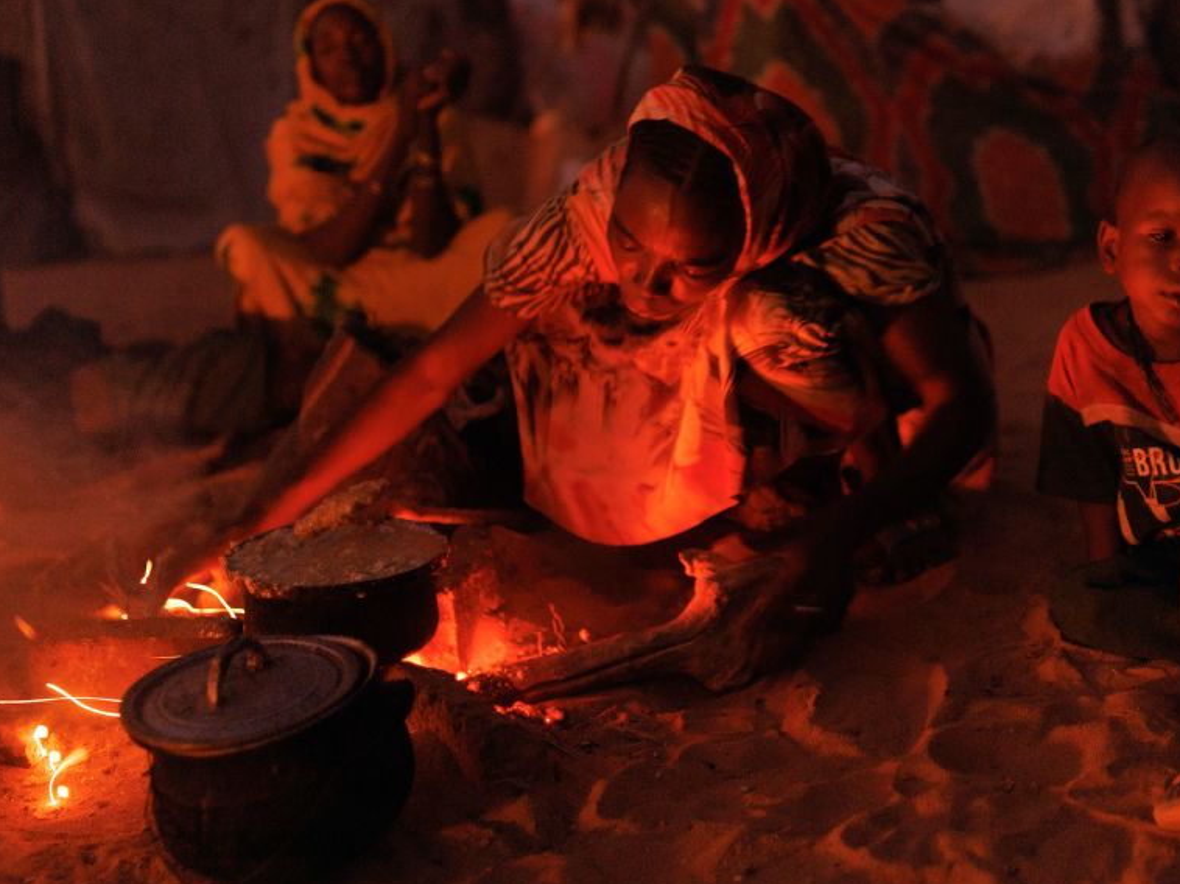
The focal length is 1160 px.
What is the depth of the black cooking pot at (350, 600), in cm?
198.8
